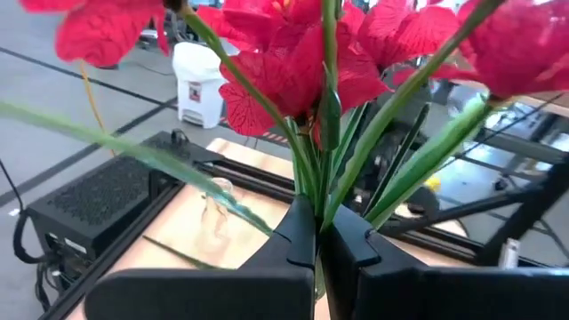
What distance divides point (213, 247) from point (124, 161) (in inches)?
29.03

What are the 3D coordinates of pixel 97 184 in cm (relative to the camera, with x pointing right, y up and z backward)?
(-64.0, -7.3, -96.4)

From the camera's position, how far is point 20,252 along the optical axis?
1137mm

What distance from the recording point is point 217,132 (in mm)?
2598

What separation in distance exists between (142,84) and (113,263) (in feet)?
10.084

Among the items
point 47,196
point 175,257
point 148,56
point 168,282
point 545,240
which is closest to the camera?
point 168,282

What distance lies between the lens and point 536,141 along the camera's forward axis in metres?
2.230

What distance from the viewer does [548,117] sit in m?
2.375

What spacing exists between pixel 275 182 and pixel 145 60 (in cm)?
365.7

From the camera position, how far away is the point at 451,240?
0.715m

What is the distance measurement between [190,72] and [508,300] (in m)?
2.473

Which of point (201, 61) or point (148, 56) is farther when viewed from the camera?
point (148, 56)

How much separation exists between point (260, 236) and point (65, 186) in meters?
0.763

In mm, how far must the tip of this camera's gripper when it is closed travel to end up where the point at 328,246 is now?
27

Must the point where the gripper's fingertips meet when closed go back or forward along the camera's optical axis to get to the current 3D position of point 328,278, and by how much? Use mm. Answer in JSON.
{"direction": "back", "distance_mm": 23}

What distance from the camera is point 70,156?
6.491 ft

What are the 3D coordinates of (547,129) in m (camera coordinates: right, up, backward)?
(2.187, 0.282, -2.394)

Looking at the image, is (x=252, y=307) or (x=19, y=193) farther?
(x=19, y=193)

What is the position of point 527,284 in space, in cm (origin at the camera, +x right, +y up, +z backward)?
(2.9, -1.5, -3.4)

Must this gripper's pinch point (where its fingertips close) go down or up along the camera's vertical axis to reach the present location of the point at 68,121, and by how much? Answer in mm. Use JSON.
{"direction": "up", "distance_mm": 347}

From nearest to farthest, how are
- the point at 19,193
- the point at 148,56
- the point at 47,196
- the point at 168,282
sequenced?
the point at 168,282, the point at 47,196, the point at 19,193, the point at 148,56

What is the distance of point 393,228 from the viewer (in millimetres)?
692

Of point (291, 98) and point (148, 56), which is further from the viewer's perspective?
point (148, 56)

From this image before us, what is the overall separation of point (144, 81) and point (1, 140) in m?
1.466

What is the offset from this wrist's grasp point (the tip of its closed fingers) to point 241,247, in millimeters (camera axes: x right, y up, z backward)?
(-99, -147, -456)

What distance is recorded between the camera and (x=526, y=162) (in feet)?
8.391

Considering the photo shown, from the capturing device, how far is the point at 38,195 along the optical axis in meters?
1.654
